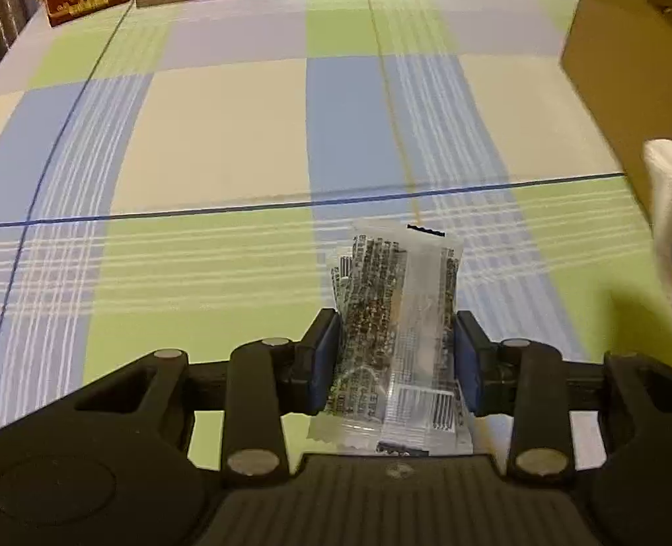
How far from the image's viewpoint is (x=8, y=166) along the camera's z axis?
352 mm

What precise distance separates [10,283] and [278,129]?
23.7 centimetres

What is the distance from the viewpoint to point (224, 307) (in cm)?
29.1

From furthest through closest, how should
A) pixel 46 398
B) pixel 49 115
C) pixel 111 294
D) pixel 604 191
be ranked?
pixel 49 115
pixel 604 191
pixel 111 294
pixel 46 398

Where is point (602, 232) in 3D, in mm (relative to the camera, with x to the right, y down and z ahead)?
(191, -25, 320)

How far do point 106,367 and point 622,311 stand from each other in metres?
0.322

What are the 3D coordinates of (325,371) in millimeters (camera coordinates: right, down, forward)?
(-3, 25, 122)

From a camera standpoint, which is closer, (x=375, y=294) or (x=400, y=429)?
(x=400, y=429)

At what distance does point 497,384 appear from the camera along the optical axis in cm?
10.0

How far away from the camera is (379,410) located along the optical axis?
5.40 inches

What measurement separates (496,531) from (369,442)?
0.084 m

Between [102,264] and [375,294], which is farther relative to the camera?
[102,264]

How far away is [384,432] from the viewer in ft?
0.440

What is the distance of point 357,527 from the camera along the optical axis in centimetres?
5.4

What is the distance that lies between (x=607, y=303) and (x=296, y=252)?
0.206 metres

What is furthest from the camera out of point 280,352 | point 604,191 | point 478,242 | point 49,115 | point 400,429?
point 49,115

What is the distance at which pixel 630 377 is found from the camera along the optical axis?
8.1cm

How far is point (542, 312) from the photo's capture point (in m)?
0.287

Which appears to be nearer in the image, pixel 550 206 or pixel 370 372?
pixel 370 372

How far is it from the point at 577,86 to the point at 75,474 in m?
0.482

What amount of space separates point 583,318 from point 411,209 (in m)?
0.136

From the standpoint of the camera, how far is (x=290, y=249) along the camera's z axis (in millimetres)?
315

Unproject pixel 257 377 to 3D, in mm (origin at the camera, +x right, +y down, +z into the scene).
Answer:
(-15, 20, 93)
